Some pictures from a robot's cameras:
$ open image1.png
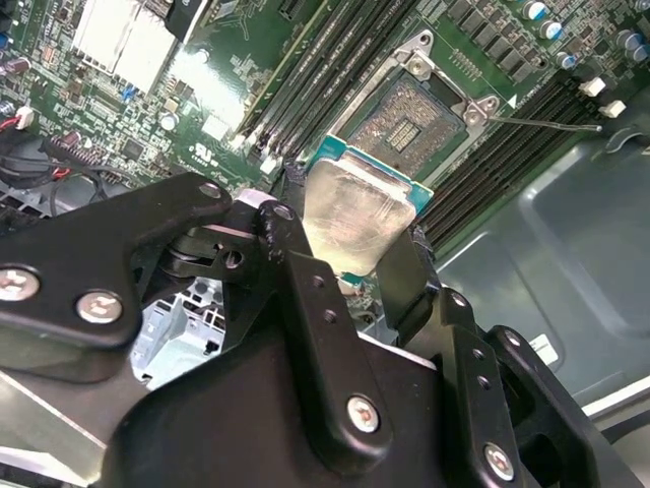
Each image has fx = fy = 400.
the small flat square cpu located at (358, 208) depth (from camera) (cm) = 14
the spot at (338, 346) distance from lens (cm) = 7
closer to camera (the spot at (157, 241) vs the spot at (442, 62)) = spot at (157, 241)
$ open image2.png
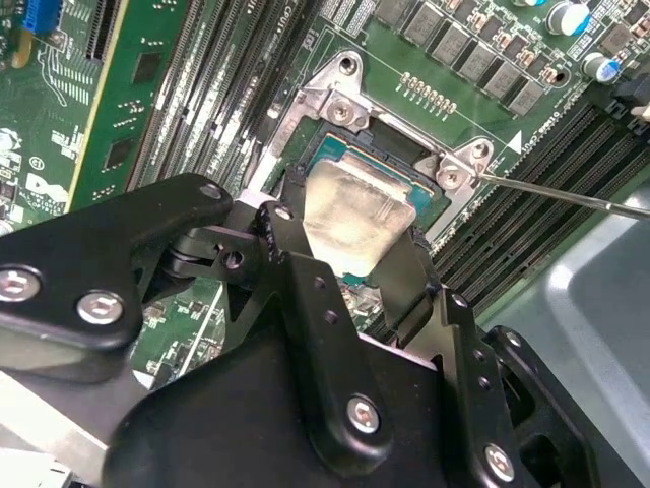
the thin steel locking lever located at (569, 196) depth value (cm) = 11
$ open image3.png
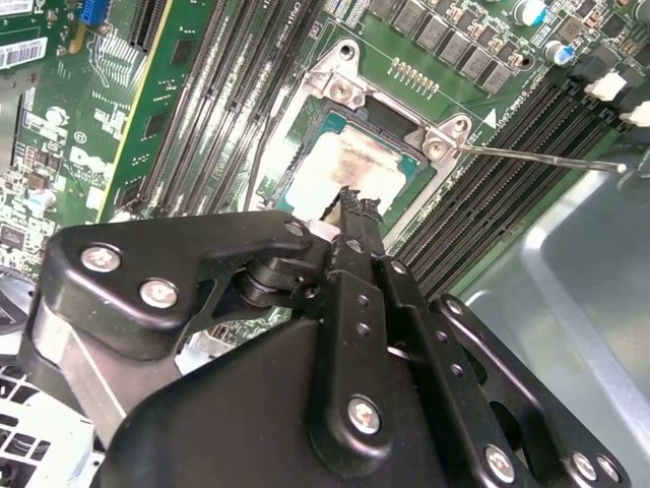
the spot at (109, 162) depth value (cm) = 18
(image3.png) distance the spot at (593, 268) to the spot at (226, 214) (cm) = 15
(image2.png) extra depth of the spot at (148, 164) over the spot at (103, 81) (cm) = 5
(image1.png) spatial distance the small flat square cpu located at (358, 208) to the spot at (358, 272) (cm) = 3
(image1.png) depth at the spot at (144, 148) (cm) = 26
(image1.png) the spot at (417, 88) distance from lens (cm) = 23
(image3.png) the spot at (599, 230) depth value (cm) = 17
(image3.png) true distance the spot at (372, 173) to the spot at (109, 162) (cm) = 12
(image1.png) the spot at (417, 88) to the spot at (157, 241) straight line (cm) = 19
